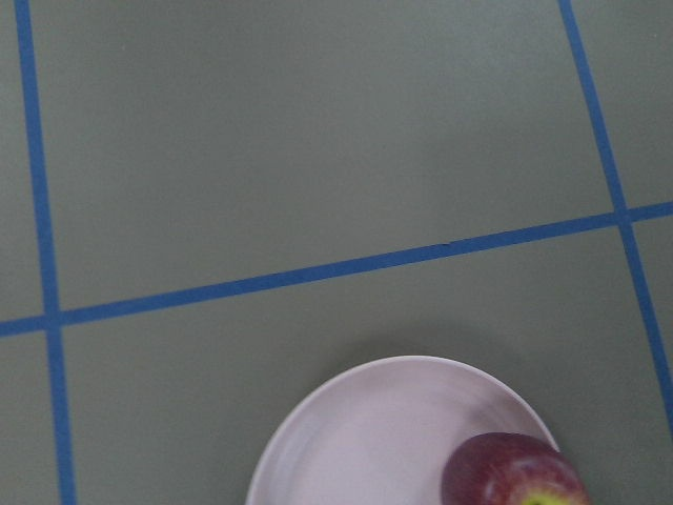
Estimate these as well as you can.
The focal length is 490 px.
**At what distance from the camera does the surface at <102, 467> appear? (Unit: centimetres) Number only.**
29

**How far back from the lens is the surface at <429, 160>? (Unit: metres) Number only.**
0.32

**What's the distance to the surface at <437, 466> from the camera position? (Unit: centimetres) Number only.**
30

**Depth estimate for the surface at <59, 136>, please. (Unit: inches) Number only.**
12

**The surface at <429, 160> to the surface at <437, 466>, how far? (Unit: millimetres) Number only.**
192

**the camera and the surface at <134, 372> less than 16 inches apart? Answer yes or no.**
yes

